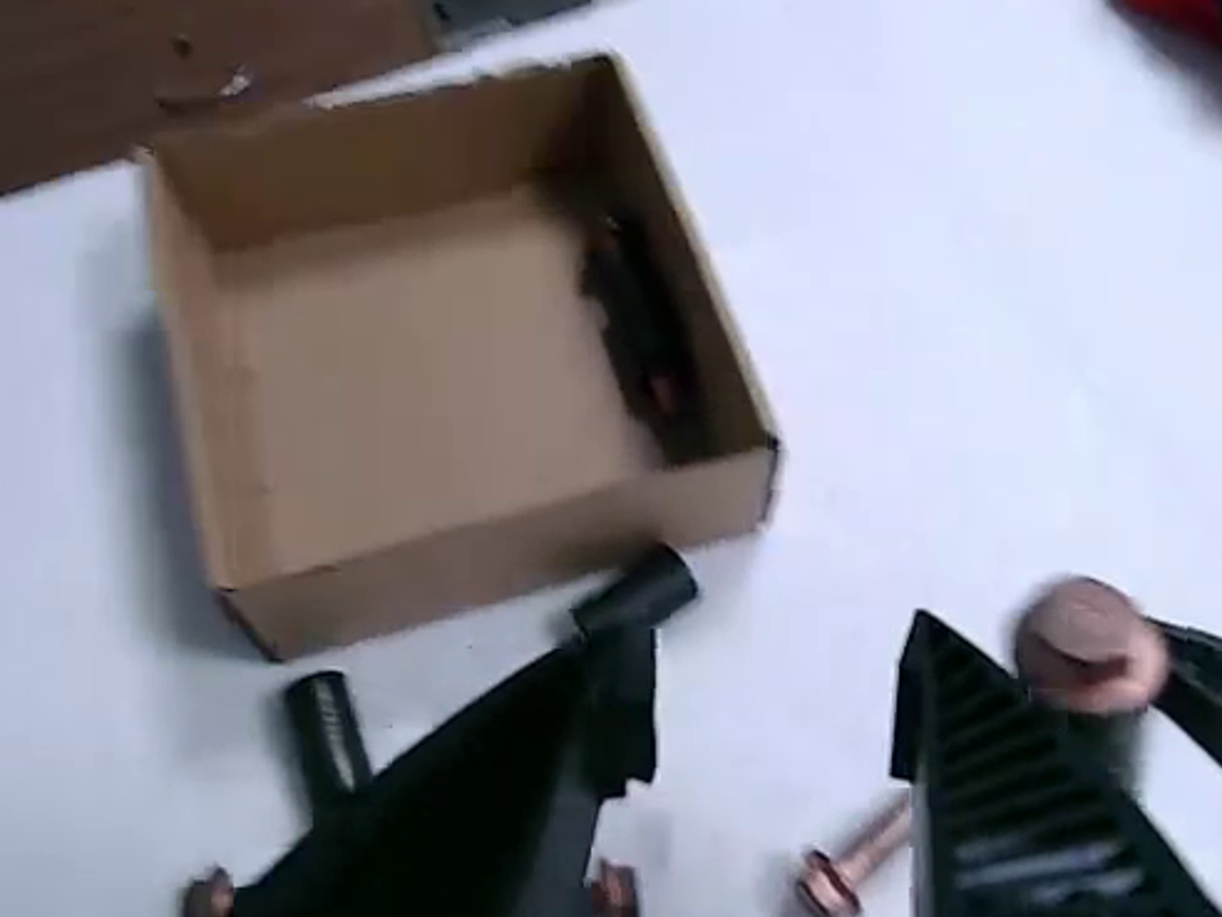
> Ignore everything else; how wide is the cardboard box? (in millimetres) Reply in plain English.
The width across the cardboard box works out to 151 millimeters.
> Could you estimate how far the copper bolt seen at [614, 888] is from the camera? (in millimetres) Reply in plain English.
From where the picture was taken, the copper bolt seen at [614, 888] is about 281 millimeters away.
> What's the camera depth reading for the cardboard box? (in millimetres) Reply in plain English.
The photo places the cardboard box at a depth of 354 millimeters.
